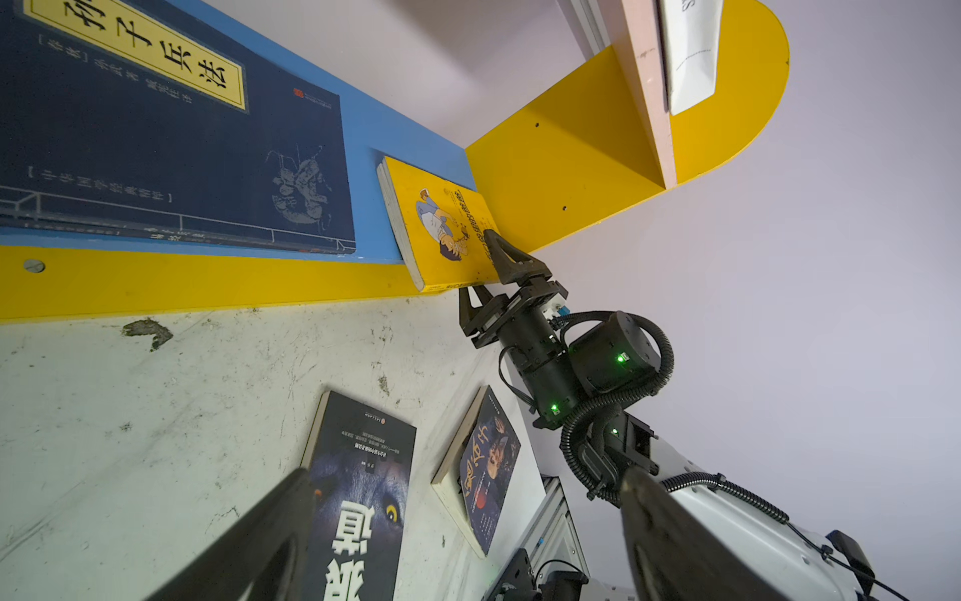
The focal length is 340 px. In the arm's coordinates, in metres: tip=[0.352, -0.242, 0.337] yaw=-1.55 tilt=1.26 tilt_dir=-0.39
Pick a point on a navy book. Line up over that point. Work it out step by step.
Navy book: pixel (165, 138)
Where the gripper would land: (141, 528)
Gap right in the image ≈ -0.103 m, ignoring height (the point only appears right of the landing spot because of the viewpoint)
Gap up in the image ≈ 0.165 m
Image right, in the arm's axes = (cos(yaw), sin(yaw)) = (cos(-1.55), sin(-1.55)) = (0.021, -1.000)
Image up, in the arm's axes = (-sin(yaw), cos(yaw)) = (1.000, 0.021)
Move = gap right * image right + gap up * image up = -0.103 * (0.021, -1.000) + 0.165 * (1.000, 0.021) = (0.163, 0.106) m
New position = tip + move = (0.352, -0.242) + (0.163, 0.106) = (0.515, -0.136) m
Length of the move = sqrt(0.163^2 + 0.106^2) = 0.194 m
Lined up before the move (within 0.02 m)? 0.194 >= 0.02, so no
